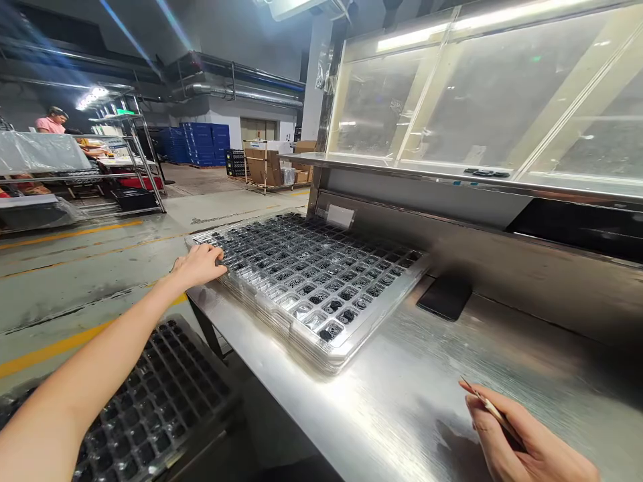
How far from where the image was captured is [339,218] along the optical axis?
74.6cm

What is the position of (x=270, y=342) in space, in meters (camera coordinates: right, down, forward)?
(-0.097, 0.254, 0.388)

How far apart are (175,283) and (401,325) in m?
0.472

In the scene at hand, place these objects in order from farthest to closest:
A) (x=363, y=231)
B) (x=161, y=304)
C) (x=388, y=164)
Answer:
(x=363, y=231), (x=388, y=164), (x=161, y=304)

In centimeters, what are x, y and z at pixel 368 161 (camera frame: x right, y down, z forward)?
(12.5, -29.1, 60.0)

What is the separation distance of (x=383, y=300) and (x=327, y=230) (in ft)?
1.144

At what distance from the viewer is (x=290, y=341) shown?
0.397 metres

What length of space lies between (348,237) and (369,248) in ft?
0.252

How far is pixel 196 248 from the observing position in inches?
17.82

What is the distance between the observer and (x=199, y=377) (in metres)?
0.603

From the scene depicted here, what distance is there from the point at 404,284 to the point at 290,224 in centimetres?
42.1

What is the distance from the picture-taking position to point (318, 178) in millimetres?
715

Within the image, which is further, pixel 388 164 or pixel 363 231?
pixel 363 231

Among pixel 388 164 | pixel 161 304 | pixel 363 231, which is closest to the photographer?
pixel 161 304

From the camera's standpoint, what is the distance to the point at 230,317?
1.387ft

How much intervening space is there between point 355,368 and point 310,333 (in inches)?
4.30

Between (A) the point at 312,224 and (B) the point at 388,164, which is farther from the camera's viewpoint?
(A) the point at 312,224

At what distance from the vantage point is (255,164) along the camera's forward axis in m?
3.696

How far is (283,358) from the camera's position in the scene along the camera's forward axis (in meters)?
0.362

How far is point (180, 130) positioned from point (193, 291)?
8.158 meters

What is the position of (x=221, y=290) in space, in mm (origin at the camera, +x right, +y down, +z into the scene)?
(-247, 163, 487)

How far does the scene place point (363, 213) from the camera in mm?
697

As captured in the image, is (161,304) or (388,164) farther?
(388,164)
